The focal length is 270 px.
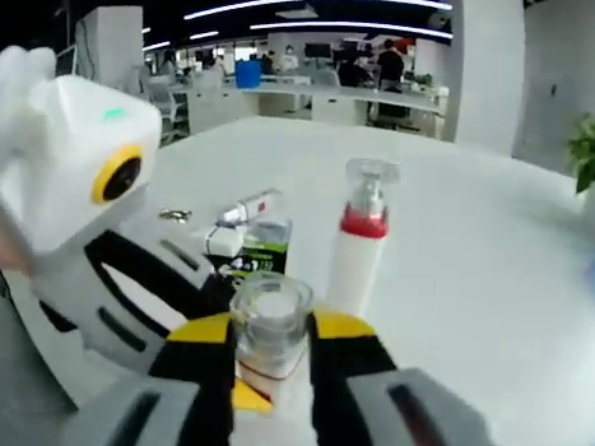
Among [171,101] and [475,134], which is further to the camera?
[171,101]

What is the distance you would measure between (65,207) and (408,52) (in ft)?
21.15

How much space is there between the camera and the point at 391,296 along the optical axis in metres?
0.29

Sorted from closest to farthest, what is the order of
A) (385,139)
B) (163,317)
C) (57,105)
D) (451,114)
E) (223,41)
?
1. (57,105)
2. (163,317)
3. (385,139)
4. (451,114)
5. (223,41)

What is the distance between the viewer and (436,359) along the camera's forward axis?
0.707ft

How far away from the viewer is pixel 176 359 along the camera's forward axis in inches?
2.91

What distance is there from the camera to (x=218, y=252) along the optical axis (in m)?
0.33

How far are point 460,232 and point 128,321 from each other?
18.49 inches

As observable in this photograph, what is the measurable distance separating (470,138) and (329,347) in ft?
9.22

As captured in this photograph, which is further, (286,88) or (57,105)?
(286,88)

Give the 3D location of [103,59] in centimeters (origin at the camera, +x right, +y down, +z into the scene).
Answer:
(-306.8, -256.1, 280.5)

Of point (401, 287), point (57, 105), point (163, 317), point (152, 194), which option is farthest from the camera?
point (152, 194)

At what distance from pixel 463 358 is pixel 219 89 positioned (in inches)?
123.90

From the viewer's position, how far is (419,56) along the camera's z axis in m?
4.61

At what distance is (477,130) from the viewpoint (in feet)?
6.79

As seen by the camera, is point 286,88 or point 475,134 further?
point 286,88

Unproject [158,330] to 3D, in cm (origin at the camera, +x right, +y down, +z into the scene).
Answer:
(-6.4, 5.3, 10.6)

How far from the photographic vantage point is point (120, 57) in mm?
3081

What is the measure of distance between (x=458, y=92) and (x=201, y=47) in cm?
511.3

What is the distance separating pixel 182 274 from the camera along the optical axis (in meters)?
0.13

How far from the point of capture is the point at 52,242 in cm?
6.5

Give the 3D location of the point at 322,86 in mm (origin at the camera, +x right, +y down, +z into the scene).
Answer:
(365, -1776, 3152)

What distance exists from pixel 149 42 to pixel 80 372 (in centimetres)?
666.1
